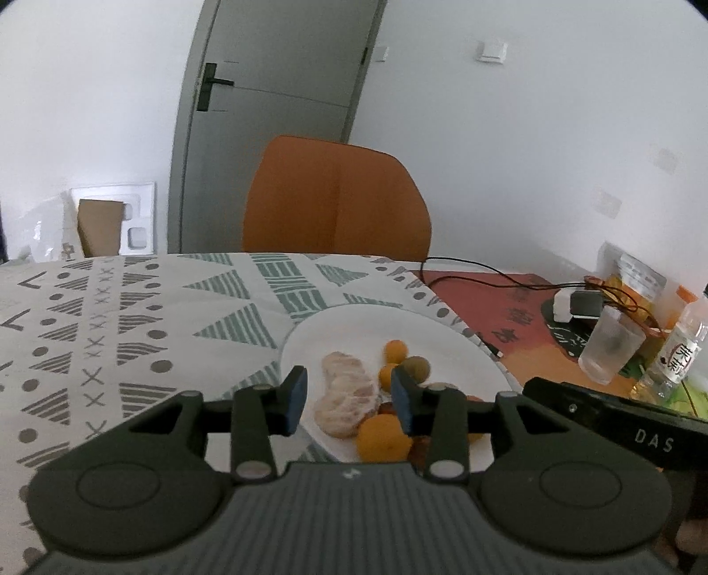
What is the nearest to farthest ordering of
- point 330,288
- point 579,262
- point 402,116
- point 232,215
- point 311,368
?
point 311,368
point 330,288
point 579,262
point 402,116
point 232,215

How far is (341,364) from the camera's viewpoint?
0.271 meters

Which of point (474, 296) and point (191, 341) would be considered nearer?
point (191, 341)

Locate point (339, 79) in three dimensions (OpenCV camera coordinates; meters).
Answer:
(-0.057, -1.071, 1.381)

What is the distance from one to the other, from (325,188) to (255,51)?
1022 mm

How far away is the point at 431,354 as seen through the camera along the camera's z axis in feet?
1.028

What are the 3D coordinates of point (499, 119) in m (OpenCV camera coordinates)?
(0.450, -0.534, 0.825)

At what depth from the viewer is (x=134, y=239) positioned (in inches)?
51.44

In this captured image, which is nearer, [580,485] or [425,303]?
[580,485]

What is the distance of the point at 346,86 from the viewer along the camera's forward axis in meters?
1.420

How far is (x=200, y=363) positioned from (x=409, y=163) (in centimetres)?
117.5

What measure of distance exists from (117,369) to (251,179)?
143.8cm

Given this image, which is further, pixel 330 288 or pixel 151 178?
pixel 151 178

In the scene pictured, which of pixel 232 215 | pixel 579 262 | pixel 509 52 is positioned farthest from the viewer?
pixel 232 215

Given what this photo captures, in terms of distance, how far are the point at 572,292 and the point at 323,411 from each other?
518 mm

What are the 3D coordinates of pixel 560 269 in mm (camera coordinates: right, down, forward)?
(536, -66, 721)

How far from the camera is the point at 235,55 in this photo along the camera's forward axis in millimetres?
1102

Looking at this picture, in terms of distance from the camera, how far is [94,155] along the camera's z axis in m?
1.034

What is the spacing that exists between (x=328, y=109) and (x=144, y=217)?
1.035 m

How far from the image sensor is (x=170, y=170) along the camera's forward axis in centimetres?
126.2

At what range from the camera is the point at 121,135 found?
3.470 feet

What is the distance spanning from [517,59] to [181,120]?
4.363 feet

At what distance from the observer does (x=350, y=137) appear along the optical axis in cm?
156.9
